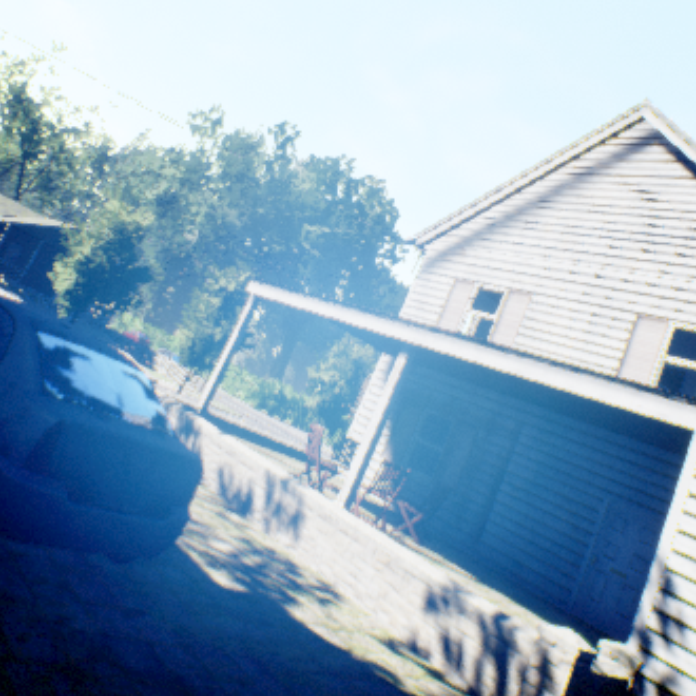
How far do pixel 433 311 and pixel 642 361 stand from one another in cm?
572

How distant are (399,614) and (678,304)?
9.47 m

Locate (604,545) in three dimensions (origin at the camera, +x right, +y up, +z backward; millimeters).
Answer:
(4890, -3643, -14011)

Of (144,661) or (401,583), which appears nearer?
(144,661)

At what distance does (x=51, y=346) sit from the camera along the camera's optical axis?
5.58 metres

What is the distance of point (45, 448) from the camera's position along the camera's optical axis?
15.7 ft

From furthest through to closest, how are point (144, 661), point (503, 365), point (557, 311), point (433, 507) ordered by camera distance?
point (557, 311), point (433, 507), point (503, 365), point (144, 661)

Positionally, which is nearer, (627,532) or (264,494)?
(264,494)

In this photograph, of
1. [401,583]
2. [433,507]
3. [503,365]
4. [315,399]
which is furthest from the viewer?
[315,399]

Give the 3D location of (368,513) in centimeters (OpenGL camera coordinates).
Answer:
(37, -313, -1399)

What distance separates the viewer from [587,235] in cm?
1635

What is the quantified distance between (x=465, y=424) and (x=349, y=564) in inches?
315

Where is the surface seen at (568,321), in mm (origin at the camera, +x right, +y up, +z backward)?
(5067, 701, -15919)

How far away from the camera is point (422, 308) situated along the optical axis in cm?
1891

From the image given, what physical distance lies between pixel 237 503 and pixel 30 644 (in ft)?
22.5

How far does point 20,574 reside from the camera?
5.06 m

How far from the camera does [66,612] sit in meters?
4.88

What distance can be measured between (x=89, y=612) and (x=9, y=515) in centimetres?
92

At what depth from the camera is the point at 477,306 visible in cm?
2135

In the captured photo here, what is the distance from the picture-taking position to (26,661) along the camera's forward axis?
13.4ft

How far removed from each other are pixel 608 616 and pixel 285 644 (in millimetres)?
9168

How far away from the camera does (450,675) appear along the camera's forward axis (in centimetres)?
795

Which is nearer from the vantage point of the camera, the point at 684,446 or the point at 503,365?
the point at 503,365
